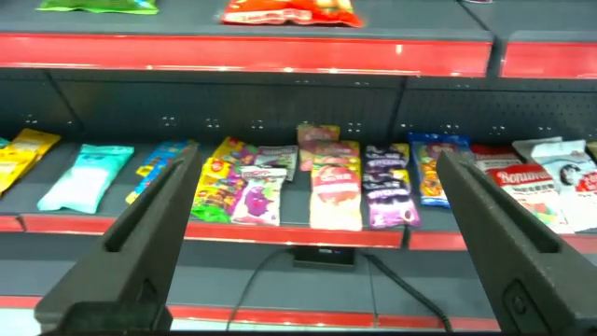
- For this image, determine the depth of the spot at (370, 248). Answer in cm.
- approx. 104.6 cm
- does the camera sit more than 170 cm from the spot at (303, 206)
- no
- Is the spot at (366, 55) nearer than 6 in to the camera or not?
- no
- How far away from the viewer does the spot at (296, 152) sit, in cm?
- approx. 80.4 cm
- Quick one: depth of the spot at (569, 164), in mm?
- approx. 734 mm
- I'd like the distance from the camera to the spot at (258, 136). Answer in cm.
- approx. 85.1 cm
